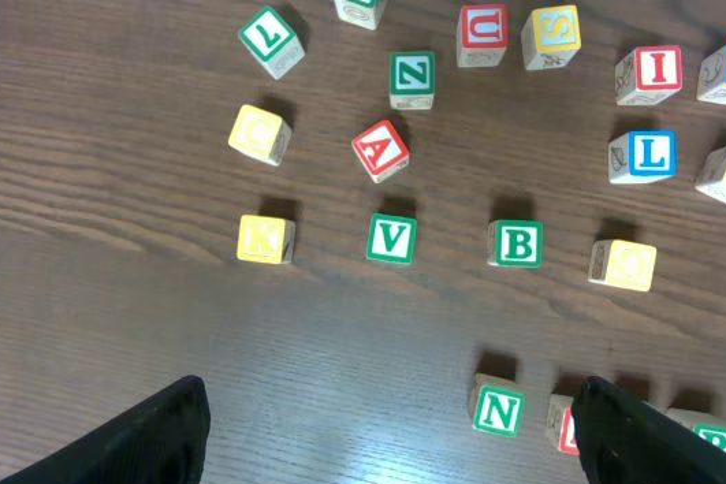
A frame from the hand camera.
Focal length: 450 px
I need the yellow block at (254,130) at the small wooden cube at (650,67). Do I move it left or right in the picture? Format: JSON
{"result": "right"}
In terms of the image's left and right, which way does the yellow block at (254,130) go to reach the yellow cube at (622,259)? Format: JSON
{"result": "right"}
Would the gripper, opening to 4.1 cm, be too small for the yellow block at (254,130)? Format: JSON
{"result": false}
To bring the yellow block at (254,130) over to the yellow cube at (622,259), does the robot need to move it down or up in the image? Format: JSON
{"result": "down"}
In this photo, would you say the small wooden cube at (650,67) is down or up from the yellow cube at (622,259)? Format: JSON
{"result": "up"}
